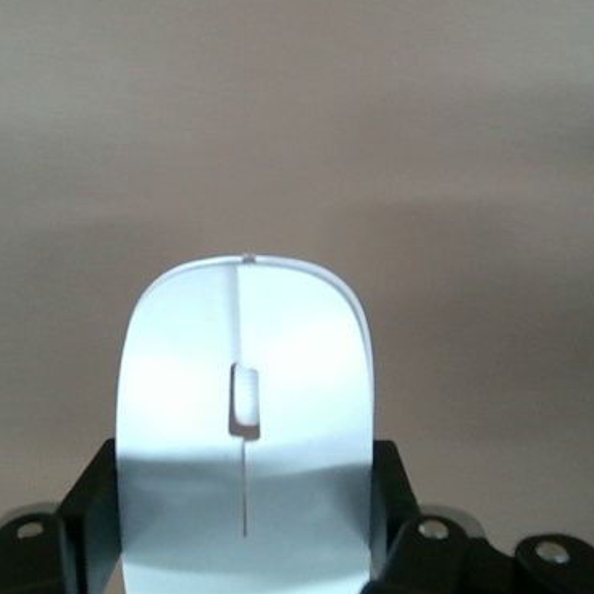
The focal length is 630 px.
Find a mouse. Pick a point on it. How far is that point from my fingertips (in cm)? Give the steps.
Where the fingertips would meet: pixel (248, 490), depth ≈ 16.4 cm
Mouse: pixel (247, 393), depth ≈ 14.3 cm
Forward = object depth − fingertip depth = 14.3 − 16.4 = -2.1 cm
Right of the fingertips ≈ 0.1 cm
Down from the fingertips ≈ -3.1 cm
Distance = √(forward² + right² + down²) = √((-2.1)² + 0.1² + (-3.1)²) = 3.7 cm
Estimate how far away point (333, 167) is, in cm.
27.1
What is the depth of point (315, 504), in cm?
14.6
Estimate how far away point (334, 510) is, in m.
0.15
